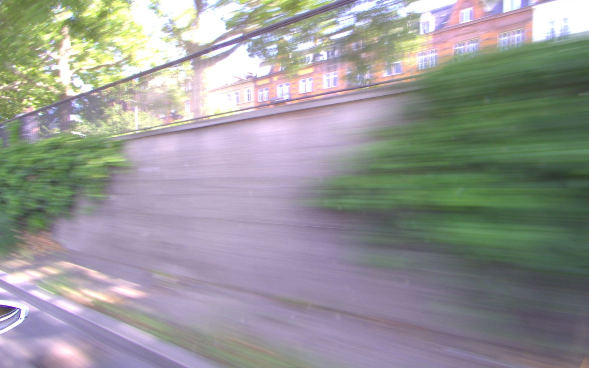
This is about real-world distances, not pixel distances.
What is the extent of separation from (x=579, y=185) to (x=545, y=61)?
79 cm

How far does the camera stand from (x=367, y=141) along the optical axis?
9.55ft

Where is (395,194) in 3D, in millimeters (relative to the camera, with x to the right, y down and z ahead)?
(825, 37, 2475)

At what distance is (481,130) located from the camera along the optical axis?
7.03 ft

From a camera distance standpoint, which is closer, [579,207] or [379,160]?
[579,207]

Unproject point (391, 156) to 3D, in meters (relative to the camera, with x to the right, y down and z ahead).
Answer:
(0.81, -0.27, 2.53)

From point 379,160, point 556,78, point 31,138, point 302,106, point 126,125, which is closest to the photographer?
point 556,78

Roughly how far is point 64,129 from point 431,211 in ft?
21.2

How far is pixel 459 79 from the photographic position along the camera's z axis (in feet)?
7.21

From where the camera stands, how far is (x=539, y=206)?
6.28 feet

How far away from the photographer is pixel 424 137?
2.37 m

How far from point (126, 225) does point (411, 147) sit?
4.77 m

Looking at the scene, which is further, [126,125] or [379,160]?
[126,125]

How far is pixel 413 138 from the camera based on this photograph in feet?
7.89

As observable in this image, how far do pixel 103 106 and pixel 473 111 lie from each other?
628 cm

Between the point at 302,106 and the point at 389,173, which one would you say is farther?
the point at 302,106

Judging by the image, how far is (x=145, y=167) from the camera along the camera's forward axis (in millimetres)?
4822

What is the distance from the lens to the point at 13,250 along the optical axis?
580cm

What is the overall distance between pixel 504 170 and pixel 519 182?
0.13m

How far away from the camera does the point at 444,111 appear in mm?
2394

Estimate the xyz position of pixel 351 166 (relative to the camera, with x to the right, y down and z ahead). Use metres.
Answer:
(0.50, -0.20, 2.68)

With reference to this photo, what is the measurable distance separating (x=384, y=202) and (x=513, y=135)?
38.7 inches

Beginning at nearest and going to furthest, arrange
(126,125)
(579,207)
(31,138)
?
(579,207), (126,125), (31,138)
